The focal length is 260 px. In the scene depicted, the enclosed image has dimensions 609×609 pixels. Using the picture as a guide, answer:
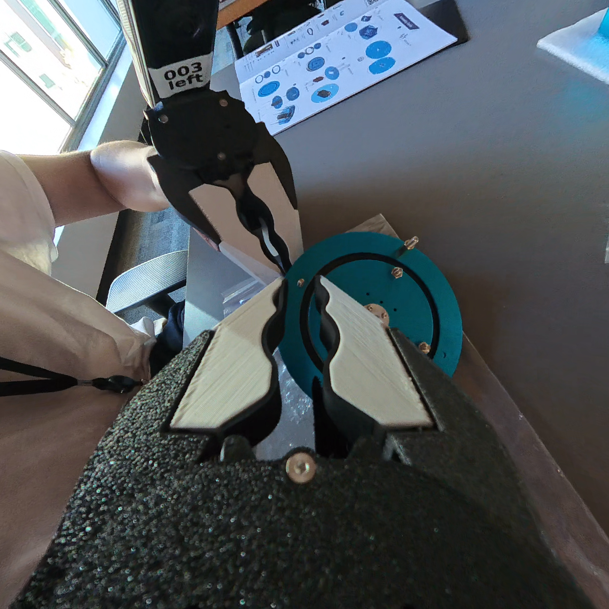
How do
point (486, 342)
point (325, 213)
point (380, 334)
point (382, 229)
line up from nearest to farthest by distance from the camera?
point (380, 334), point (486, 342), point (382, 229), point (325, 213)

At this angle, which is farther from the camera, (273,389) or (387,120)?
(387,120)

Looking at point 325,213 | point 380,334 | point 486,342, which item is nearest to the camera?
point 380,334

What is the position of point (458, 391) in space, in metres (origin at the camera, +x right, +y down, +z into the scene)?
(0.043, 0.024, 0.071)

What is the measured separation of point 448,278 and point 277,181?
5.82 inches

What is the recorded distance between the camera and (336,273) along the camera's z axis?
0.164 m

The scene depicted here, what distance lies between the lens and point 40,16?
7.001 ft

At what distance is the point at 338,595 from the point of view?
3.7 cm

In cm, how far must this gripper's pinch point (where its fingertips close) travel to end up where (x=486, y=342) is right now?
12.9

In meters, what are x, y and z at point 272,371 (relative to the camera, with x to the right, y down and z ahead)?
(-0.010, 0.021, 0.078)

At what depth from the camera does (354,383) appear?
0.241ft

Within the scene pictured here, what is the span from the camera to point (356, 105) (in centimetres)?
32.9

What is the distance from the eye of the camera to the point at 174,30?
0.416ft

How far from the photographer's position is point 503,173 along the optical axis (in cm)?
21.9

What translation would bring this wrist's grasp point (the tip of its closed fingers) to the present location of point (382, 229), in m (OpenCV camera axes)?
(0.072, -0.054, 0.082)

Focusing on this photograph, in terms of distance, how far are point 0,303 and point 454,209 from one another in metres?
0.440

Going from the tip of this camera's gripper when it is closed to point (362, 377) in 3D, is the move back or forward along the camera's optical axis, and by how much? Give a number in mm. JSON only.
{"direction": "back", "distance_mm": 77}

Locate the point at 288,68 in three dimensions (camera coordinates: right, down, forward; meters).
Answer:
(-0.027, -0.390, 0.423)

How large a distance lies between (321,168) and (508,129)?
180 millimetres

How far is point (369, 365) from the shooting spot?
7.9 centimetres

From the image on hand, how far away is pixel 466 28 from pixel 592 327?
400 mm

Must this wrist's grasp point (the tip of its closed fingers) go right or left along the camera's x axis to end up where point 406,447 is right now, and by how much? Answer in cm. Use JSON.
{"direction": "right", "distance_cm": 2.4}

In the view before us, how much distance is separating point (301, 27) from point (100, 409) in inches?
27.12

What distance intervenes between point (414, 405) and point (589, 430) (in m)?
0.146

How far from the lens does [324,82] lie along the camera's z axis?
371mm

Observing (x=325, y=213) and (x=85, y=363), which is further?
(x=85, y=363)

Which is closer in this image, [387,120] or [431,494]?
[431,494]
